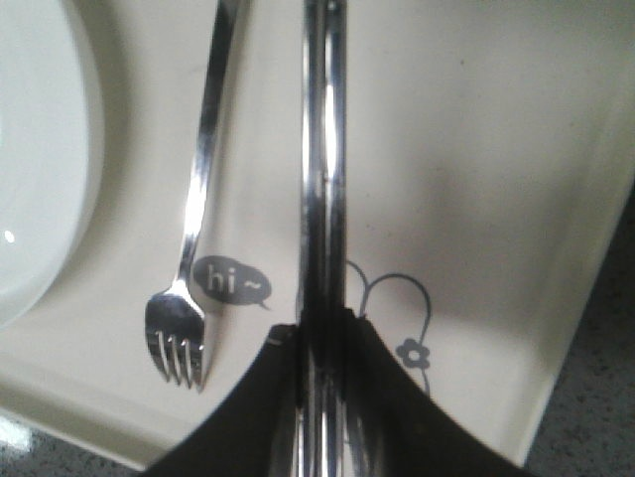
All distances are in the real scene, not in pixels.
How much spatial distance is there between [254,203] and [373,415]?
0.370 ft

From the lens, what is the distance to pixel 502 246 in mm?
161

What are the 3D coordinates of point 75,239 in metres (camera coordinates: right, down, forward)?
(-0.088, 0.005, 0.181)

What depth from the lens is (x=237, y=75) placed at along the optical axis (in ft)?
0.557

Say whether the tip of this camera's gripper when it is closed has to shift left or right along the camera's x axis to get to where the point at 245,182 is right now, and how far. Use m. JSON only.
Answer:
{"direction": "left", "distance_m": 0.028}

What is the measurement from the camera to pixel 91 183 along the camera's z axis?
0.174 m

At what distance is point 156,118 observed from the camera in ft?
0.590

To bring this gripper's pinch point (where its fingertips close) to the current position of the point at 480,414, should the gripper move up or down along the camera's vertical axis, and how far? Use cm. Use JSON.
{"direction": "down", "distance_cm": 3.5}

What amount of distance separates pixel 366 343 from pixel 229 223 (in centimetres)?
9.7

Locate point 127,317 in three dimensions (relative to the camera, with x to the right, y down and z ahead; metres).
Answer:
(-0.078, 0.038, 0.205)

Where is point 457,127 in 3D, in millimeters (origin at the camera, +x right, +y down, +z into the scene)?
(46, -32, 157)

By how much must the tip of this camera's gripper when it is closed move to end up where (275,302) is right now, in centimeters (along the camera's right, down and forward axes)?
(-1.8, -0.3, 7.0)

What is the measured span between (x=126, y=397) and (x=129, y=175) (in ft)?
0.320

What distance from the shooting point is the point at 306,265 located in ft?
0.384

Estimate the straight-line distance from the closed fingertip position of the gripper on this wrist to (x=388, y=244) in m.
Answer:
0.064

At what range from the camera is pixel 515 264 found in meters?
0.161

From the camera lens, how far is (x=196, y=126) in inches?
6.98

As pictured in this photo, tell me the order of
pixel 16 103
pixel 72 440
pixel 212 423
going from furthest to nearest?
pixel 72 440 → pixel 16 103 → pixel 212 423

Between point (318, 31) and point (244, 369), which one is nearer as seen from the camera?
point (318, 31)

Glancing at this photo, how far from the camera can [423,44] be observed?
0.506 feet

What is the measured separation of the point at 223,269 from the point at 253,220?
24mm

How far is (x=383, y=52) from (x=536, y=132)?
0.176ft

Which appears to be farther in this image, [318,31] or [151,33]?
[151,33]

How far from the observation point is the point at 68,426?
21.3 centimetres

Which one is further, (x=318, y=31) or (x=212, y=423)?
(x=318, y=31)

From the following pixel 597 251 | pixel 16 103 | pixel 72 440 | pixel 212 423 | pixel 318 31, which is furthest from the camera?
pixel 72 440
